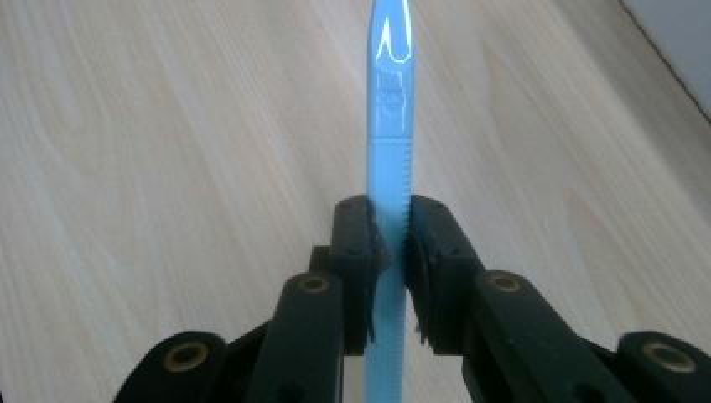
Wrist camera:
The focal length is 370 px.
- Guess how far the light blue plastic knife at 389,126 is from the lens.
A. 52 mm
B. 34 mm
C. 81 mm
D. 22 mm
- C
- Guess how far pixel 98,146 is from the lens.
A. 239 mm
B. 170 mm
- B
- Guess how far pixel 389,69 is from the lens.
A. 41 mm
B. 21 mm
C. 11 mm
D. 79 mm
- D
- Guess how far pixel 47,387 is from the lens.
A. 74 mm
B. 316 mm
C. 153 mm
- C
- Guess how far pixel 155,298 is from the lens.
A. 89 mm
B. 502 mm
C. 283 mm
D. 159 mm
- D
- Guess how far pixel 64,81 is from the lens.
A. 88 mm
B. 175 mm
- B
